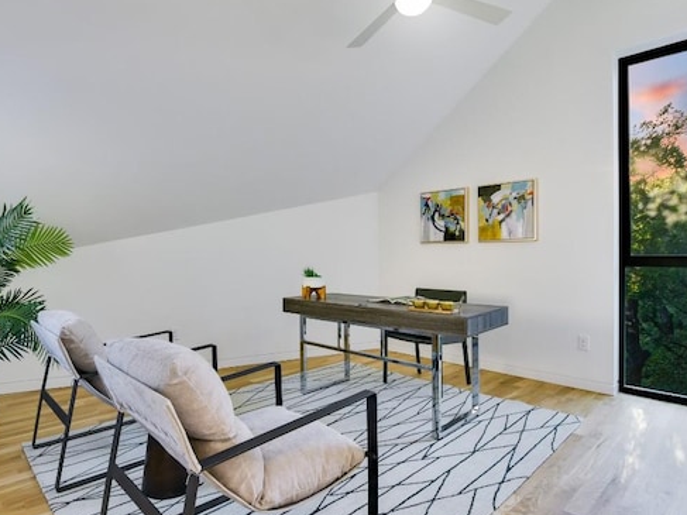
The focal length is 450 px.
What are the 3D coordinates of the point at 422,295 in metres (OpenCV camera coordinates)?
(0.71, 0.34, 4.09)

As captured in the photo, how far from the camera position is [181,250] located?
4121 mm

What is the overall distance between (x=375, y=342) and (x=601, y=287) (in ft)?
7.85

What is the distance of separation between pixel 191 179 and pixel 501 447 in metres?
2.85

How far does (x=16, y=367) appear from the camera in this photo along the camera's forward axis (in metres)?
3.46

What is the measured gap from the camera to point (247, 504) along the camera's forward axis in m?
1.41

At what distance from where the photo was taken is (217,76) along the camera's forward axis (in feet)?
9.01

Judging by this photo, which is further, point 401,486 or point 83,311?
point 83,311

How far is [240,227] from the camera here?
441 centimetres

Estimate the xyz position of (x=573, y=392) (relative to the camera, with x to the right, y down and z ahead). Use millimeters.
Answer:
(1760, 1040, 3559)

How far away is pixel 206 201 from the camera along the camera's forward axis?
3.85 metres

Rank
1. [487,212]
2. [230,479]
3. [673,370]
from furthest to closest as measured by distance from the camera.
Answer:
[487,212], [673,370], [230,479]

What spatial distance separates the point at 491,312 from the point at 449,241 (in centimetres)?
173

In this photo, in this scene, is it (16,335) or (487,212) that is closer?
(16,335)

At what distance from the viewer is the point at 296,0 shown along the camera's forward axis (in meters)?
2.56

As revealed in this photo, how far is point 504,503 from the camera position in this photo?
206cm

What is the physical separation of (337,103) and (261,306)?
7.13 ft

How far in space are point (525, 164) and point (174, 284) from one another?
10.9 ft

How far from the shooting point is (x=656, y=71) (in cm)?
342

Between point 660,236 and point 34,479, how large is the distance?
168 inches

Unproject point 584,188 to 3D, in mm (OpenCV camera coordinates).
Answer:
(1886, -546, 3600)

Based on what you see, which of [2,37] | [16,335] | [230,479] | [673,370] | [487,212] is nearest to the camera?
[230,479]
